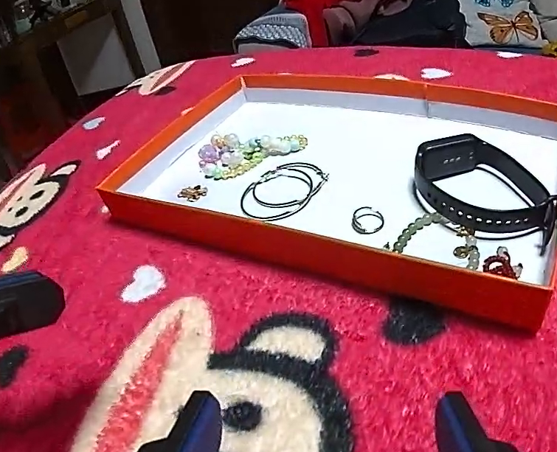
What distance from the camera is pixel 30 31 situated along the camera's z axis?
196.9 centimetres

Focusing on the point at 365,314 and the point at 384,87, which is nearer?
the point at 365,314

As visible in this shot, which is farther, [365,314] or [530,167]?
[530,167]

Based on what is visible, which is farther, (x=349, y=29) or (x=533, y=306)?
(x=349, y=29)

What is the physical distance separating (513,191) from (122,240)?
0.268 m

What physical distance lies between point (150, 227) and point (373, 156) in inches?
6.48

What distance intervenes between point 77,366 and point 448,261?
8.34 inches

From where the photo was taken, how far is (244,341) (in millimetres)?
217

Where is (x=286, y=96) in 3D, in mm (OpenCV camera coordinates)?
(6, -121, 411)

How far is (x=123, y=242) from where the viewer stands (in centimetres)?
31.0

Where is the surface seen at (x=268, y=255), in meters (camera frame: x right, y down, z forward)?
(-0.005, 0.016, 0.251)

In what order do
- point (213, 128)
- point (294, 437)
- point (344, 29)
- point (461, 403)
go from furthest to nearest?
point (344, 29) → point (213, 128) → point (294, 437) → point (461, 403)

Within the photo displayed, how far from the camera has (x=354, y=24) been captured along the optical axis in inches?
55.32

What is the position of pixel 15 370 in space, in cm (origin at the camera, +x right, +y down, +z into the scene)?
(-16.7, 8.3, 23.8)

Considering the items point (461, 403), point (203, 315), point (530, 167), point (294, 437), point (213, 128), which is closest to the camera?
point (461, 403)

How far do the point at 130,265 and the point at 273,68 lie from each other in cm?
33.7

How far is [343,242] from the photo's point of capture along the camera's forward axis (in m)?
0.209

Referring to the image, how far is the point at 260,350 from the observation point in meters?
0.210

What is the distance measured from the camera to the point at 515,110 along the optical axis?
0.298 meters

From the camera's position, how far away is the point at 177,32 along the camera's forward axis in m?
2.482

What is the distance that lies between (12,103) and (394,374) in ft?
9.619

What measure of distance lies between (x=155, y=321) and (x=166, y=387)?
0.152ft

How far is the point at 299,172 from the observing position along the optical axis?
31.0cm
